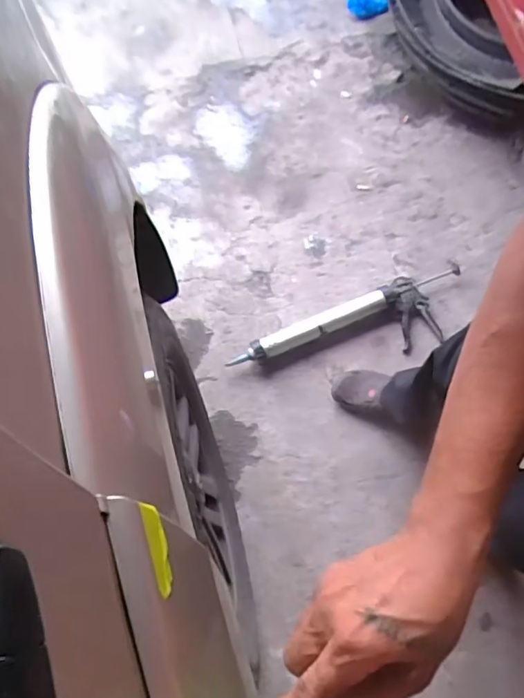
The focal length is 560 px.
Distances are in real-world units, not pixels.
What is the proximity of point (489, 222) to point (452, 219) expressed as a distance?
0.099 metres

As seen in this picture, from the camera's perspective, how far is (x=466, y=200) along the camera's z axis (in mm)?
1571

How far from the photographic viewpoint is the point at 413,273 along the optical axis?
1481 mm

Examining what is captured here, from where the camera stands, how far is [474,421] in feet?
1.191

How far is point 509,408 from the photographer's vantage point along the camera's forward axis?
1.166 feet

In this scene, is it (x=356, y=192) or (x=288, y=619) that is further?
(x=356, y=192)

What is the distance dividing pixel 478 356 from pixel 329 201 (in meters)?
1.285

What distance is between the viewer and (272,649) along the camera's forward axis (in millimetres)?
1162

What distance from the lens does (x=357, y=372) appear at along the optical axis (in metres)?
1.368

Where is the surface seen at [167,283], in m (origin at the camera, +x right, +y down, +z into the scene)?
(-0.193, -0.134, 1.137)

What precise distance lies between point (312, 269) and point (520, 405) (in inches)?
46.81

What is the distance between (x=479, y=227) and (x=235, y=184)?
2.310 feet

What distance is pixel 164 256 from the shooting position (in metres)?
1.056

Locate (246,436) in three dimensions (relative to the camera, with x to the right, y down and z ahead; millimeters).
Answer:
(-38, 216, 1371)

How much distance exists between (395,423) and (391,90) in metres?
1.064

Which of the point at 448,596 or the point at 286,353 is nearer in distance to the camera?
the point at 448,596

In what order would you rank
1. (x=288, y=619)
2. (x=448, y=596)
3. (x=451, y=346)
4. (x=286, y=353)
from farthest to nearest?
1. (x=286, y=353)
2. (x=288, y=619)
3. (x=451, y=346)
4. (x=448, y=596)

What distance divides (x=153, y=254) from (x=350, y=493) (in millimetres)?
712

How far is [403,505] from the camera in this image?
4.193 ft

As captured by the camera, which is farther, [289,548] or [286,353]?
[286,353]

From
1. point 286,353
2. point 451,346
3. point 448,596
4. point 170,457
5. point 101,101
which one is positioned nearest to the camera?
point 448,596

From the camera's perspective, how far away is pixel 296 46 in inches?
72.37

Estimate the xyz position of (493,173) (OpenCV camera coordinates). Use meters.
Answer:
(0.660, -0.502, 1.585)
